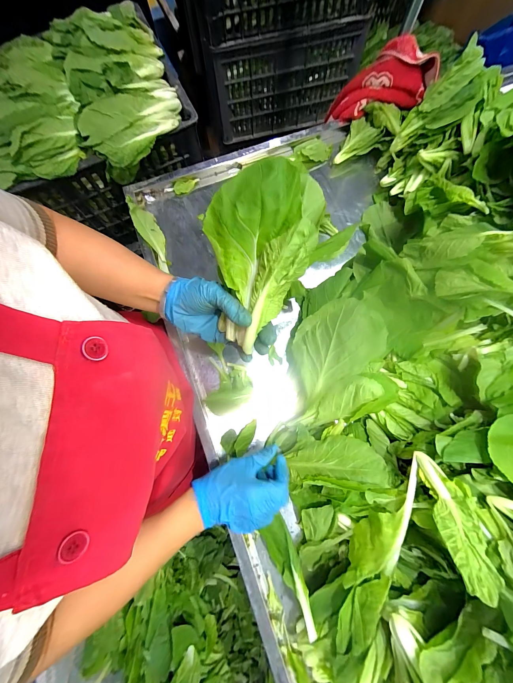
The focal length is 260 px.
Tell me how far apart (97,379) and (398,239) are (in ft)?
1.764

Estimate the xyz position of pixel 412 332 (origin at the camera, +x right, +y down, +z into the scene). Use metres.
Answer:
(0.237, -0.014, 0.397)

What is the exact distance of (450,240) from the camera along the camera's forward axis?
1.142 ft

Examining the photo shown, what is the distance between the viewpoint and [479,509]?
0.303 metres

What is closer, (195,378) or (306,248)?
(306,248)

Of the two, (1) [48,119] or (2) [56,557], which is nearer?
(2) [56,557]

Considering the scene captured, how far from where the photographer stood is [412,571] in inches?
13.82

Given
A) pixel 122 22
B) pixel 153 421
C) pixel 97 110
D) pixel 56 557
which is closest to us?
pixel 56 557

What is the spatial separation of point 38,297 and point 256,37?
3.363 ft

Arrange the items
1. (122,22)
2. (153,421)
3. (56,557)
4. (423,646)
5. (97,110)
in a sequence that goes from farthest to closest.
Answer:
(122,22) > (97,110) > (423,646) > (153,421) > (56,557)

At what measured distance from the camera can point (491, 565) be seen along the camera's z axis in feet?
0.890

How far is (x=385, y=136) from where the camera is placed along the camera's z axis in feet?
1.653

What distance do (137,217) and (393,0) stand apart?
1.481m

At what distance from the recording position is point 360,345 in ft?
1.240

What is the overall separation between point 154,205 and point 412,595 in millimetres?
768

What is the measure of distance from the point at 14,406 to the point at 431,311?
477mm

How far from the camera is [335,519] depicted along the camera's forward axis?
387 mm

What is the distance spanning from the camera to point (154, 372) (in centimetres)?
25.0

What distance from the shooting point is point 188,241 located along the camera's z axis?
20.09 inches

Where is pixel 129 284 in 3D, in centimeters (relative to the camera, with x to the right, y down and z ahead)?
(-15.4, -6.9, 31.7)

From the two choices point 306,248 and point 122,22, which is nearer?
point 306,248

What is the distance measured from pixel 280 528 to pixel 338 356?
0.924 ft

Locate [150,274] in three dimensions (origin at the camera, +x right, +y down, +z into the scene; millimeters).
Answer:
(-129, -82, 320)
